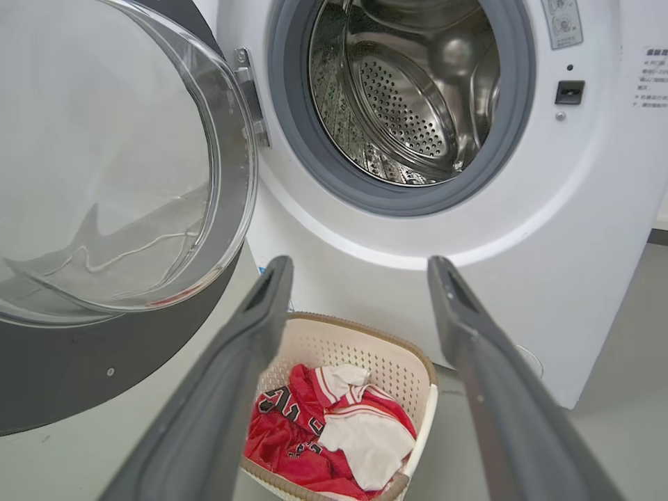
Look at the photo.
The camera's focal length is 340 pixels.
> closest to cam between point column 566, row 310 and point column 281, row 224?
point column 566, row 310
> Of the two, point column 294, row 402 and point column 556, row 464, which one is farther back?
point column 294, row 402
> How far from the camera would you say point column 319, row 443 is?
approx. 494 mm
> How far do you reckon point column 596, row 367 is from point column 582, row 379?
approx. 177 mm
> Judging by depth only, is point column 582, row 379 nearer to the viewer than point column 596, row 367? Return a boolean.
true
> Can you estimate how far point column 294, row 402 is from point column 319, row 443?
approx. 96 mm
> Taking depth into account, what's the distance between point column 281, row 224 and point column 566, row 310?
approx. 453 mm
